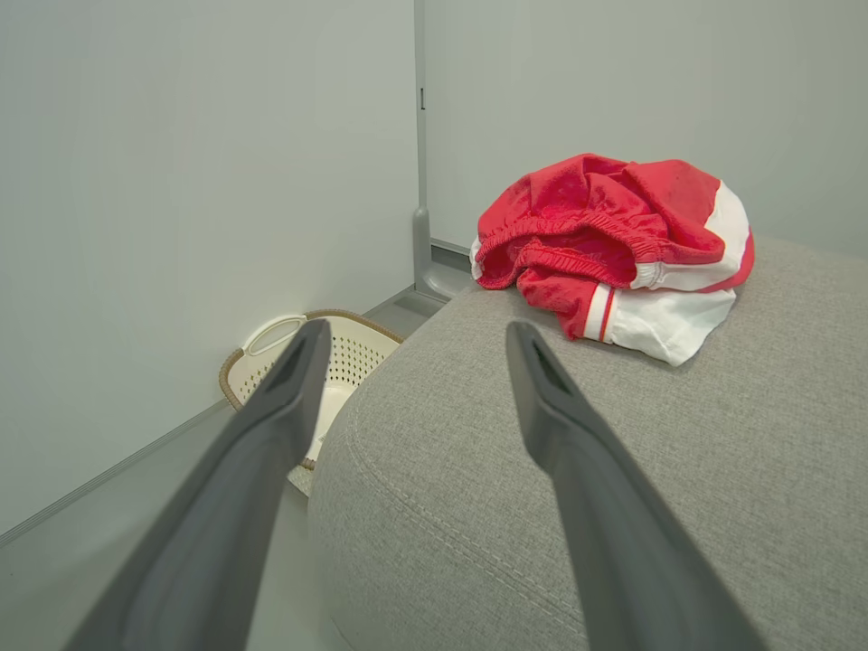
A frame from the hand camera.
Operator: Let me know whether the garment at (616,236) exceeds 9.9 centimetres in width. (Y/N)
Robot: Y.
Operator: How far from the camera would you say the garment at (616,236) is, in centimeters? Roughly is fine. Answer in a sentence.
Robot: Seen from the camera, the garment at (616,236) lies at a depth of 31 centimetres.
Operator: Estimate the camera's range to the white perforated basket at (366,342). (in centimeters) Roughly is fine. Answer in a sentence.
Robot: The distance between the camera and the white perforated basket at (366,342) comes out to 72 centimetres.
